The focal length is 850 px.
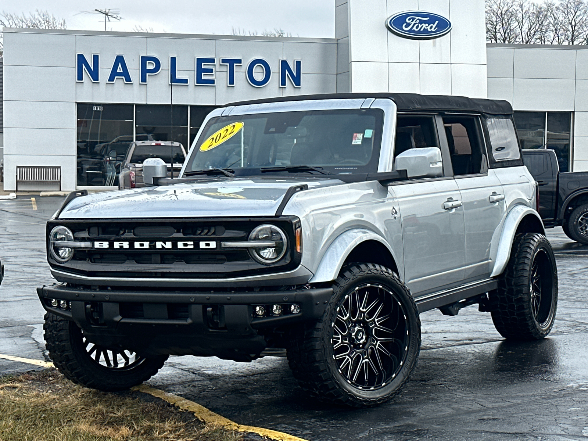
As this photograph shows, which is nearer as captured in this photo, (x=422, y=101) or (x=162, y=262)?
(x=162, y=262)

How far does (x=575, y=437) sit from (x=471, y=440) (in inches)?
21.9

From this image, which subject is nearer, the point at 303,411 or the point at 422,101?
the point at 303,411

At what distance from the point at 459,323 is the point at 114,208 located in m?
4.32

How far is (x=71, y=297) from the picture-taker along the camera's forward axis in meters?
4.83

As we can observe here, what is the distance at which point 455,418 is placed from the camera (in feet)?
15.9

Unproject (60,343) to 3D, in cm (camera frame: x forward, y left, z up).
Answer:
(524, 144, -75)

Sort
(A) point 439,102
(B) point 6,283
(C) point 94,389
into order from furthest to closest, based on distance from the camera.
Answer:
1. (B) point 6,283
2. (A) point 439,102
3. (C) point 94,389

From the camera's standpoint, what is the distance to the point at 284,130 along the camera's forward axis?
6164mm

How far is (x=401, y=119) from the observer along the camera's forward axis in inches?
247

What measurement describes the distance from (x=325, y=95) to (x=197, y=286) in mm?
2156

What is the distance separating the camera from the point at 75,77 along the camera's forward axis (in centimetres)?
3069

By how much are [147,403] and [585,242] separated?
12.7 metres

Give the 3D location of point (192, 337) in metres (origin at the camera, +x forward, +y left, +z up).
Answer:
(4.64, 0.55, -0.64)

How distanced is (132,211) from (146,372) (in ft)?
4.74

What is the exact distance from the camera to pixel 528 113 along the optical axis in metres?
33.4

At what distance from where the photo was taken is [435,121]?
647 cm

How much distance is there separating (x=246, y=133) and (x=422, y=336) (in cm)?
254

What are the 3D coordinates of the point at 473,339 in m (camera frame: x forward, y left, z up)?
(7.37, -1.55, -1.03)

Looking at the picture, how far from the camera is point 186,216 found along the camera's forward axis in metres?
4.62

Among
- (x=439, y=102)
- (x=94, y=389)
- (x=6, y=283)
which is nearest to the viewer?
(x=94, y=389)

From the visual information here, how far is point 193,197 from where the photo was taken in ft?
16.1

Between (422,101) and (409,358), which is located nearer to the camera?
(409,358)
